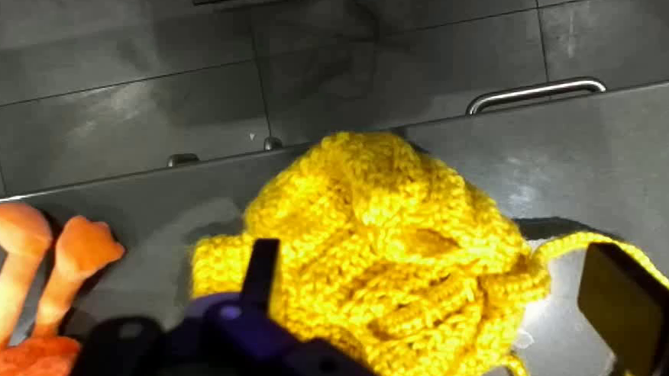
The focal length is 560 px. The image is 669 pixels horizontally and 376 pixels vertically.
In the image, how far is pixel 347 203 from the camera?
10.78 inches

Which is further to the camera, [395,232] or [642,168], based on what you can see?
[642,168]

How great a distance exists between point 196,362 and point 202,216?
0.687ft

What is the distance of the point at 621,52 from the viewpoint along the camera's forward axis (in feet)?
3.83

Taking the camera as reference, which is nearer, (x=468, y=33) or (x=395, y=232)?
(x=395, y=232)

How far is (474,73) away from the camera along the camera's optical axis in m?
1.18

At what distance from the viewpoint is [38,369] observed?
26.4 centimetres

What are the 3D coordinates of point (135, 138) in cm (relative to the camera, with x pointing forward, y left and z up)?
(120.2, 42.6, 10.6)

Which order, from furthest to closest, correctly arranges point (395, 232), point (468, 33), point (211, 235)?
point (468, 33), point (211, 235), point (395, 232)

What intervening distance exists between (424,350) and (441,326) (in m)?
0.01

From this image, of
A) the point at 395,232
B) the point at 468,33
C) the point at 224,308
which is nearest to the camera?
the point at 224,308

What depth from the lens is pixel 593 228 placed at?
0.31 m

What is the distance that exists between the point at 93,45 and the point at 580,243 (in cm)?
115.1

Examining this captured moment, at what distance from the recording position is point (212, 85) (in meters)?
1.19

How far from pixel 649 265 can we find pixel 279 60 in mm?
983

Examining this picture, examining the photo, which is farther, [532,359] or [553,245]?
[532,359]

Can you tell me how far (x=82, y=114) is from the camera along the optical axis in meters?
1.20

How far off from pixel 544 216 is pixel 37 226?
27.4cm

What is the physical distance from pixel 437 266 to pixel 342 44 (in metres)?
0.98

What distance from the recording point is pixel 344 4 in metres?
1.18

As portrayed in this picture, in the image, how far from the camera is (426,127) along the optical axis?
1.015ft

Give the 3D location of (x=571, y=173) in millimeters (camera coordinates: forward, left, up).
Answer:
(307, -130, 8)

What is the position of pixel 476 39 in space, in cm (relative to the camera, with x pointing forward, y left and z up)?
(117.4, -29.4, 30.9)
